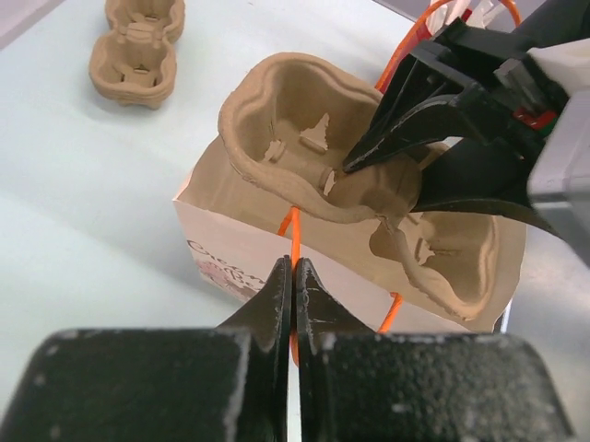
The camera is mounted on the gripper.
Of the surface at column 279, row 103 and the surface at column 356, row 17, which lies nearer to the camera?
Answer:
The surface at column 279, row 103 sits closer.
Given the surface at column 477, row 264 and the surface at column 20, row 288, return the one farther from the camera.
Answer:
The surface at column 20, row 288 is further.
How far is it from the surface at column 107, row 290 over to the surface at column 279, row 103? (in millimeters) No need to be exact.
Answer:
It comes to 333 mm.
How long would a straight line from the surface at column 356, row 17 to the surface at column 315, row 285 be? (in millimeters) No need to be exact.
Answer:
736 mm or so.
